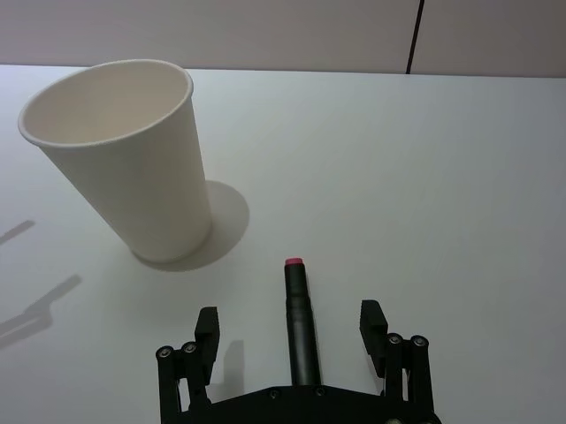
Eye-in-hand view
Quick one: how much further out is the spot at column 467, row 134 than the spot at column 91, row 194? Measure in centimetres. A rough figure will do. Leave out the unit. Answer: 13
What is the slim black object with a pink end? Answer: It looks like a marker or pen.
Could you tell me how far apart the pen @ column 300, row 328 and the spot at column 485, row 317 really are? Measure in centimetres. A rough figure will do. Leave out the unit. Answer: 11
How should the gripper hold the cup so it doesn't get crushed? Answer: Grip its sides gently.
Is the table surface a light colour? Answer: Yes, the table surface is white or very pale.
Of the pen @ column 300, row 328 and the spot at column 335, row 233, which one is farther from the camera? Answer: spot at column 335, row 233
